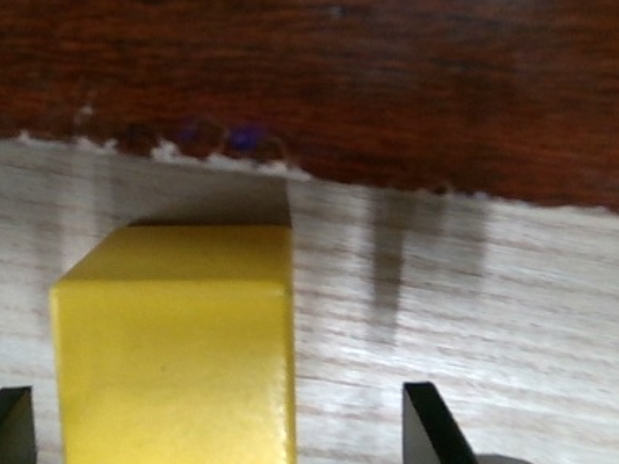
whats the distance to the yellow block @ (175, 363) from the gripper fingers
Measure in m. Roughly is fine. 0.04 meters
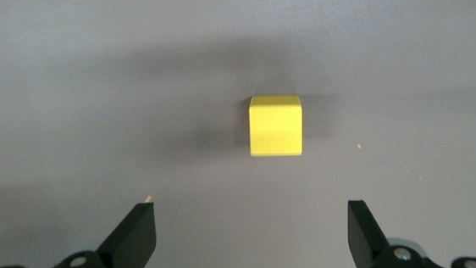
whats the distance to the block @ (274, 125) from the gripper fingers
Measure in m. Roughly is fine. 0.15 meters
